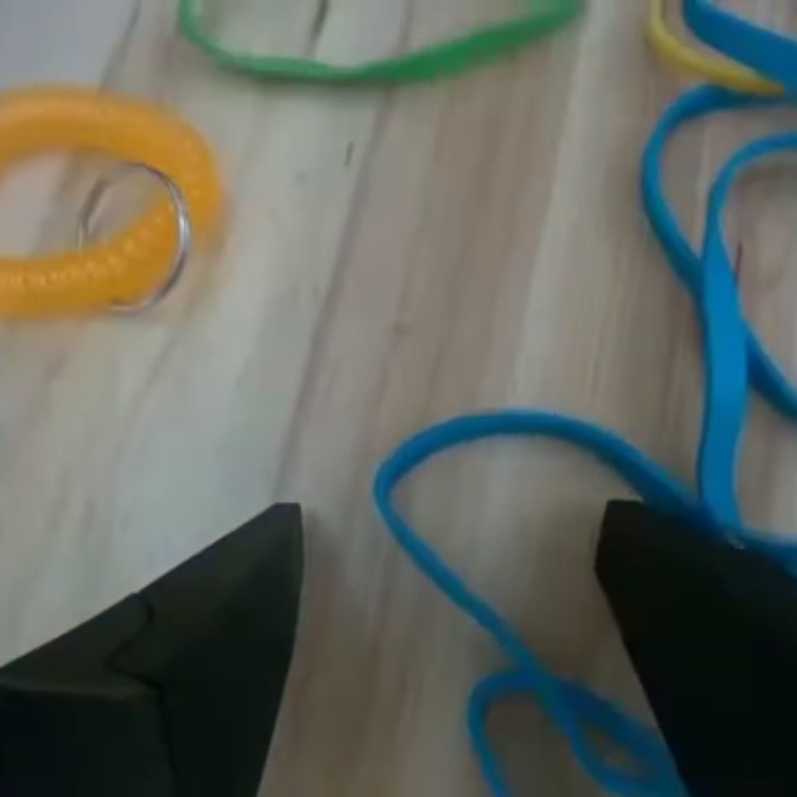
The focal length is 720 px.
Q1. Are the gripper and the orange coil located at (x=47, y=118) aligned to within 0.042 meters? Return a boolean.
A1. false

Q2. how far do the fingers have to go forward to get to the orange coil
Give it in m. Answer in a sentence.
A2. In the pointing direction, the distance still to close between the jaws and the orange coil is 0.03 meters.

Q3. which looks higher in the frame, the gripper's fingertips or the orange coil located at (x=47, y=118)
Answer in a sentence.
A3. In the frame, the orange coil located at (x=47, y=118) appears higher than the gripper's fingertips.

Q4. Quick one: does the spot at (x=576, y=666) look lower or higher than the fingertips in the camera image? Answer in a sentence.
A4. In the camera image, the spot at (x=576, y=666) appears lower than the fingertips.

